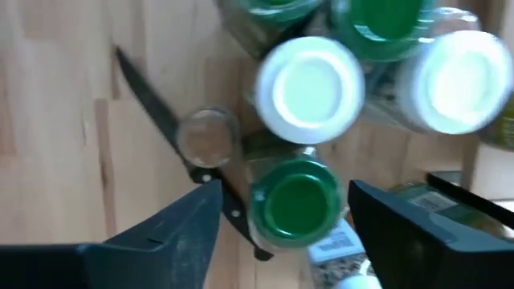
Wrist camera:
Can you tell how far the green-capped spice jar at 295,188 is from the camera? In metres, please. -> Roughly 0.116 m from the viewpoint.
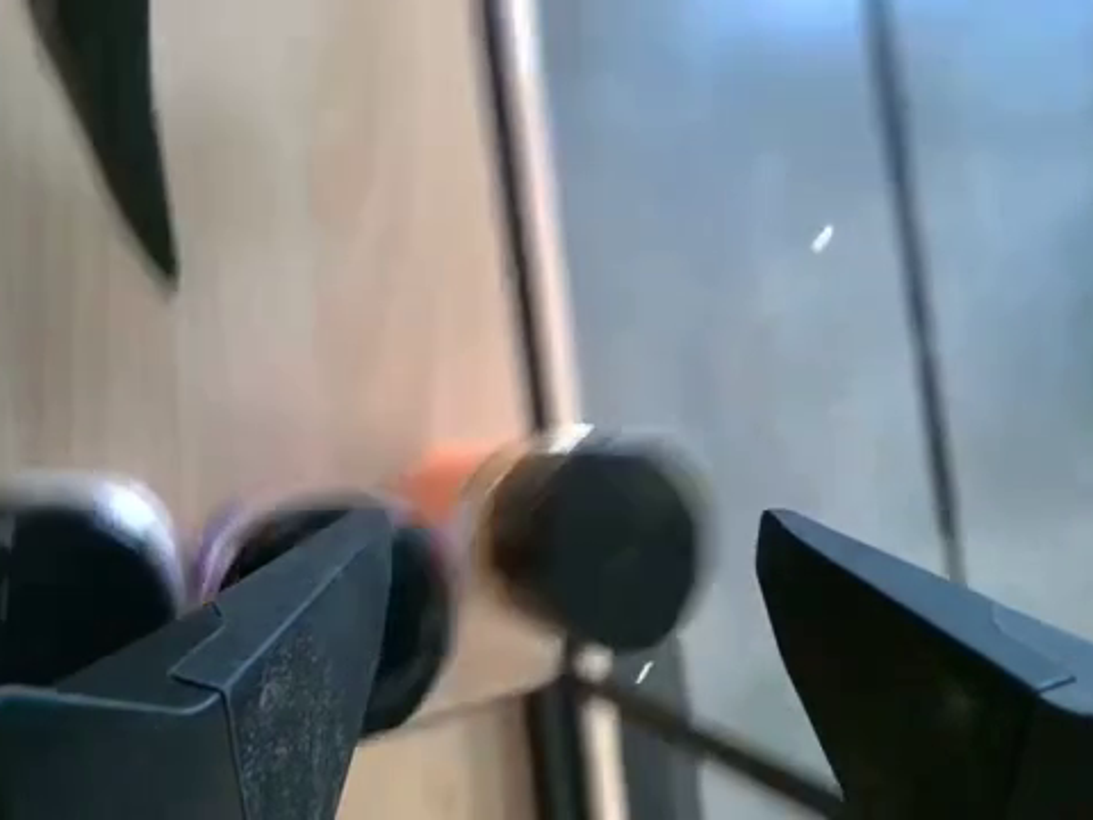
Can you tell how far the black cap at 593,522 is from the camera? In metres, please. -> Roughly 0.146 m from the viewpoint.
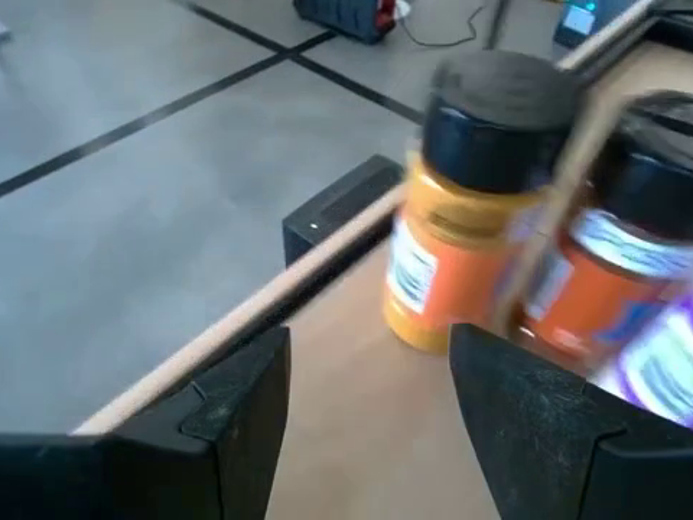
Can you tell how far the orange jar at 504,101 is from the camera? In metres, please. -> Roughly 0.124 m from the viewpoint.
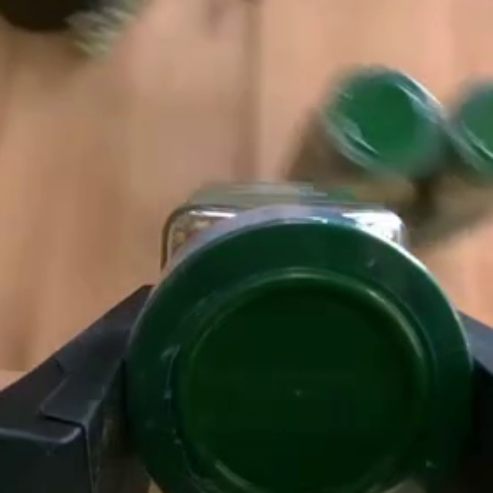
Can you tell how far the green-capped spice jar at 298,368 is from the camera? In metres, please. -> Roughly 0.072 m from the viewpoint.
